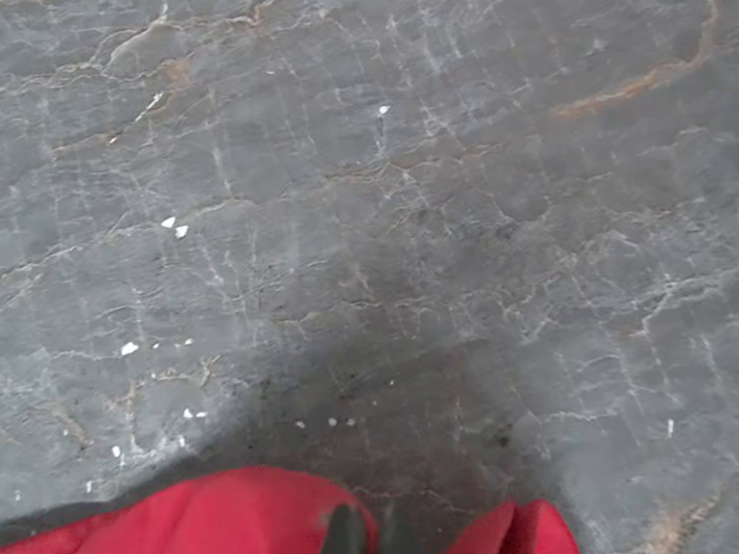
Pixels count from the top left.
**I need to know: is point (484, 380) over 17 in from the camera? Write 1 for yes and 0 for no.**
0

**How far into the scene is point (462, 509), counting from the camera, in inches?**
around 9.8 in

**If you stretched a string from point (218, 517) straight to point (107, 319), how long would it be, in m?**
around 0.095 m

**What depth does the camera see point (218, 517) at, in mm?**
around 232 mm

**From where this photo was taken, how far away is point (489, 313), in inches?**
around 10.2 in

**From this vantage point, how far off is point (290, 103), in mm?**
around 279 mm

